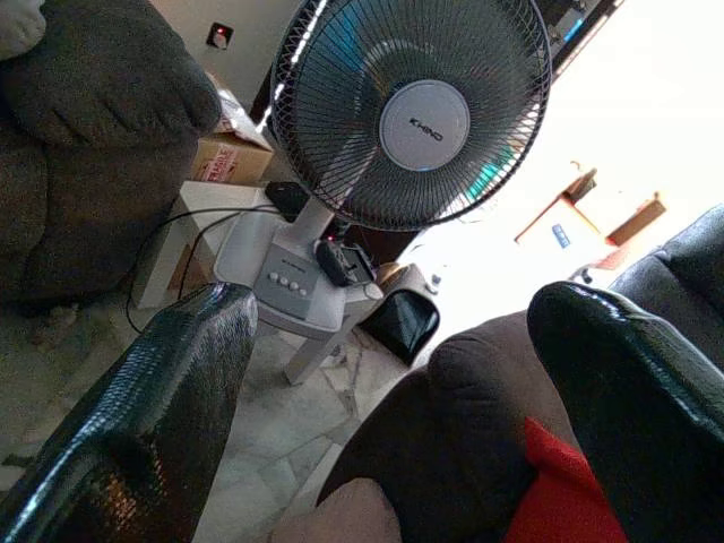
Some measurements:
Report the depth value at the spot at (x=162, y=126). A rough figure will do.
68 centimeters
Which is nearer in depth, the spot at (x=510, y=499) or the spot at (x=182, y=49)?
the spot at (x=510, y=499)
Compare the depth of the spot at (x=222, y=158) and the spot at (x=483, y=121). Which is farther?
the spot at (x=222, y=158)
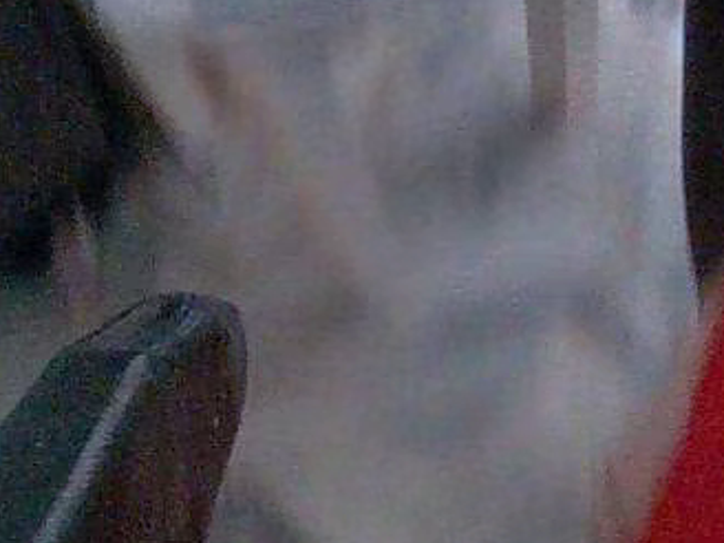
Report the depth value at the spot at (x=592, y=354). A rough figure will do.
78 centimeters
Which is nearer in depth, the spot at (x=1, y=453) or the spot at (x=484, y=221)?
the spot at (x=1, y=453)
